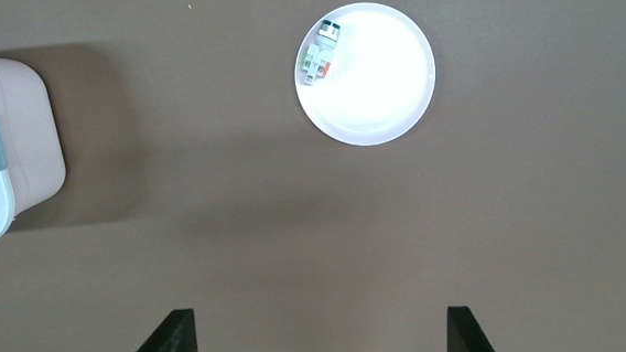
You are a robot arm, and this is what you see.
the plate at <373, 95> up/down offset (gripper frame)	up 3.9 inches
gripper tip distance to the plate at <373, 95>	17.6 inches
